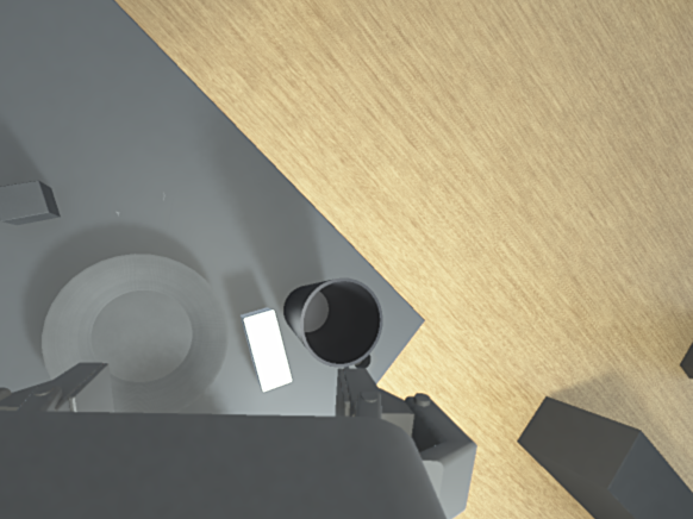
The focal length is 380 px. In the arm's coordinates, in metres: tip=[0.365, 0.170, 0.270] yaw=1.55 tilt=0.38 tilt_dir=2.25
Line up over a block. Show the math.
Block: pixel (266, 348)
Spot straight below the gripper: (195, 304)
Gap right in the image: about 0.074 m
Gap up in the image: about -0.045 m
Image right, in the arm's axes = (cos(yaw), sin(yaw)) = (cos(1.55), sin(1.55)) = (0.021, 1.000)
Image up, in the arm's axes = (-sin(yaw), cos(yaw)) = (-1.000, 0.021)
Move = gap right * image right + gap up * image up = 0.074 * (0.021, 1.000) + (-0.045) * (-1.000, 0.021) = (0.047, 0.073) m
Goal = tip + move = (0.365, 0.170) + (0.047, 0.073) = (0.412, 0.243) m
Distance to move = sqrt(0.047^2 + 0.073^2) = 0.087 m
Lined up before the move (within 0.02 m)? 0.087 >= 0.02, so no
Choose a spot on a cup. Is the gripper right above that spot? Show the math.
Cup: pixel (335, 320)
Spot straight below the gripper: (195, 304)
Gap right in the image: about 0.157 m
Gap up in the image: about -0.018 m
Image right, in the arm's axes = (cos(yaw), sin(yaw)) = (cos(1.55), sin(1.55)) = (0.021, 1.000)
Image up, in the arm's axes = (-sin(yaw), cos(yaw)) = (-1.000, 0.021)
Move = gap right * image right + gap up * image up = 0.157 * (0.021, 1.000) + (-0.018) * (-1.000, 0.021) = (0.021, 0.157) m
Goal = tip + move = (0.365, 0.170) + (0.021, 0.157) = (0.386, 0.327) m
Distance to move = sqrt(0.021^2 + 0.157^2) = 0.158 m
Lined up (within 0.02 m)? 0.158 >= 0.02, so no
